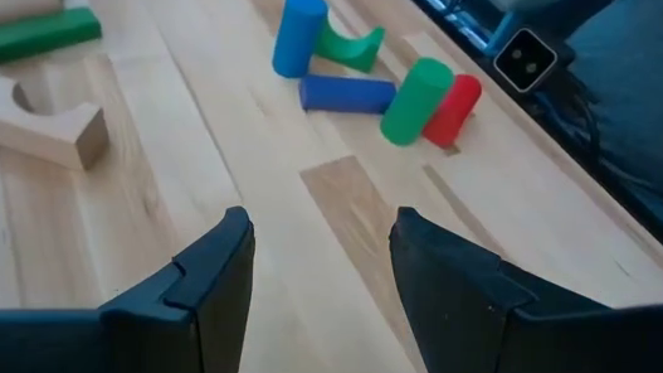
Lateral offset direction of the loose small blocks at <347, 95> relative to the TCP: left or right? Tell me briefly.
My answer: right.
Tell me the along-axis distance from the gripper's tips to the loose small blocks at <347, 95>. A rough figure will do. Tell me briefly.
Estimated 21 centimeters.
